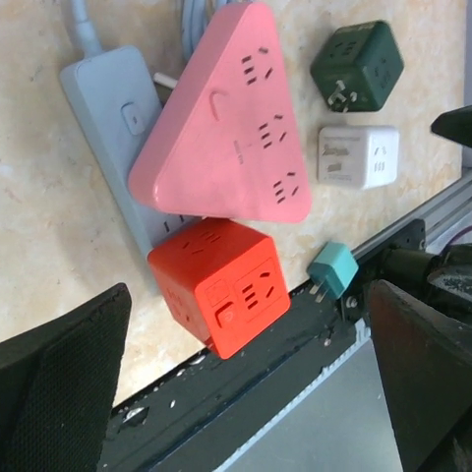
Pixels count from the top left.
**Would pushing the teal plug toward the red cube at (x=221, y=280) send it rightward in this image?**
no

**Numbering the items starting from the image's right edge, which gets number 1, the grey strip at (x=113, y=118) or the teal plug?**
the teal plug

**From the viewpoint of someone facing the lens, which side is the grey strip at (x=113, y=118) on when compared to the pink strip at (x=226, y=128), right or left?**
right

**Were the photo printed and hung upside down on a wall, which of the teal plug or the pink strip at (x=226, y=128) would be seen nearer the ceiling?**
the teal plug

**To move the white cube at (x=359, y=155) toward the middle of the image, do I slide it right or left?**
left

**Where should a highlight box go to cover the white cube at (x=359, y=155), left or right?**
right

